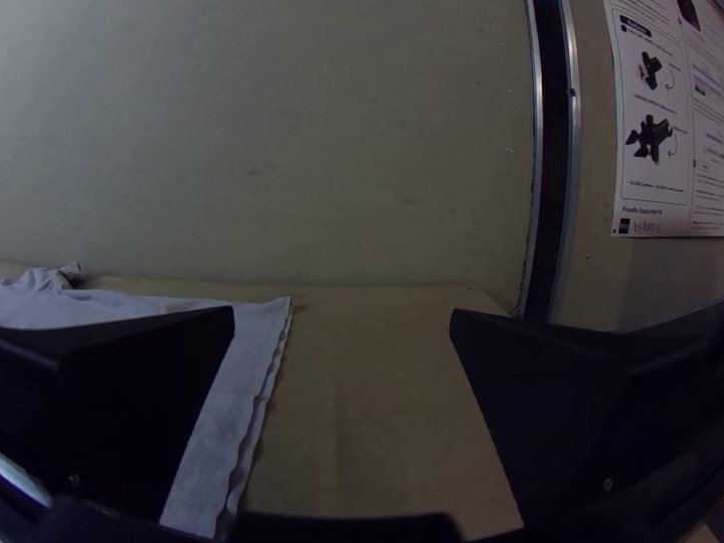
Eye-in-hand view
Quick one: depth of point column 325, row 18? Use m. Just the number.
0.452

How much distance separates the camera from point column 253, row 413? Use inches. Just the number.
10.4

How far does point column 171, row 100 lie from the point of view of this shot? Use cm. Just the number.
47.1

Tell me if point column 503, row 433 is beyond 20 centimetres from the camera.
No

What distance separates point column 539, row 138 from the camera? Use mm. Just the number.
532

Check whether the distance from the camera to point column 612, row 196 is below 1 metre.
Yes

